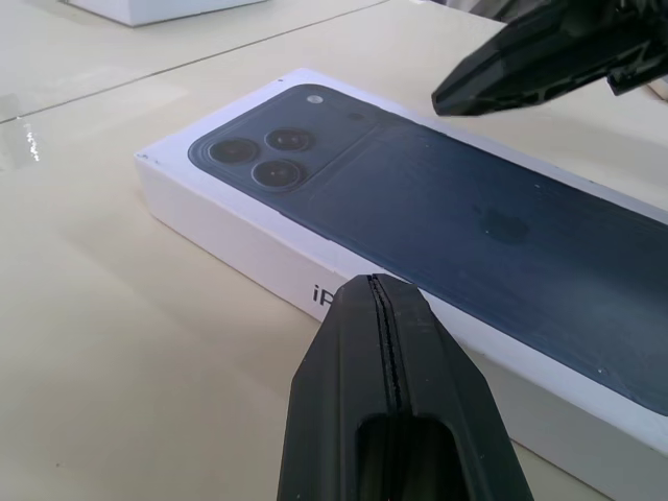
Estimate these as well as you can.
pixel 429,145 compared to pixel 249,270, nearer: Pixel 249,270
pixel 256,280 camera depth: 136 millimeters
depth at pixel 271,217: 122 millimeters
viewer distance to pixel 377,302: 79 millimeters
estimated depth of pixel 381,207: 129 millimeters
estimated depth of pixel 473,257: 118 millimeters
